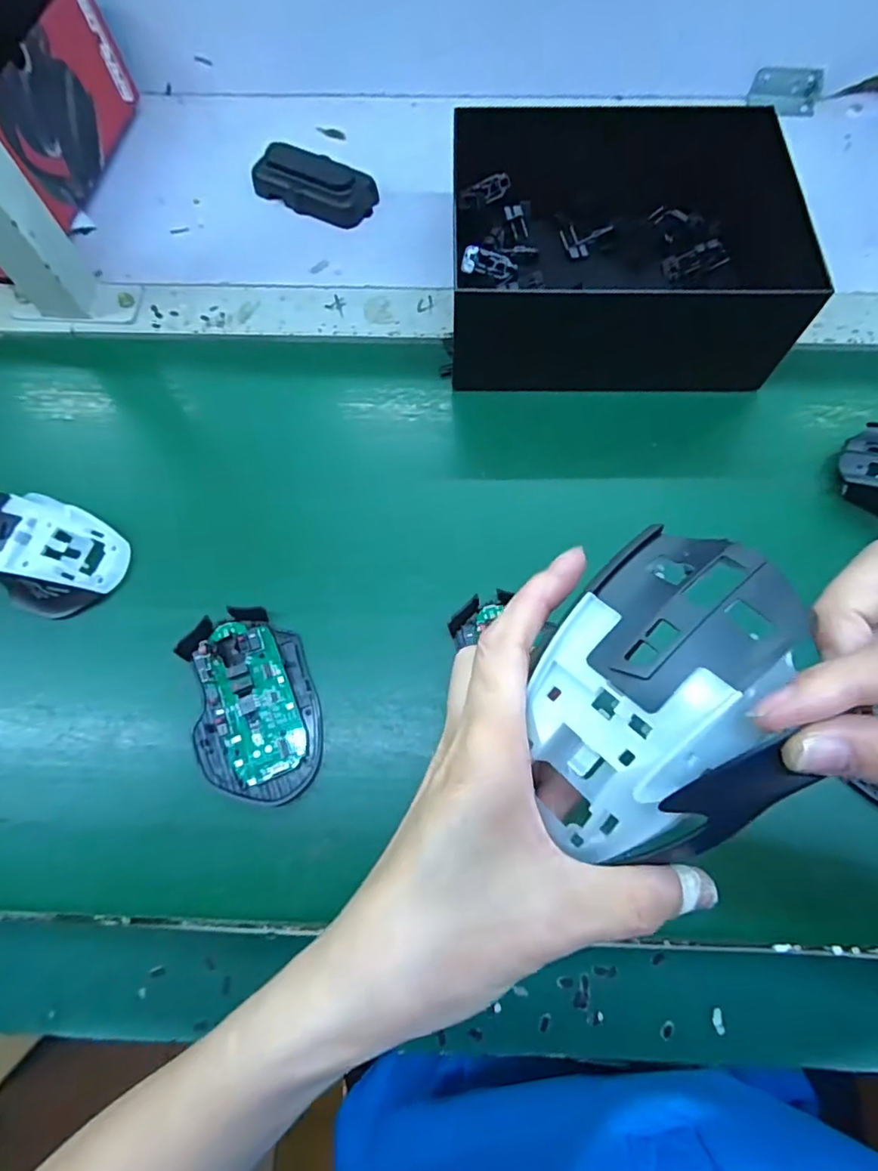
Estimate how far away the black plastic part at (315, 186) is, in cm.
47.0
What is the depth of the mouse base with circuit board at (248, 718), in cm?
33.3
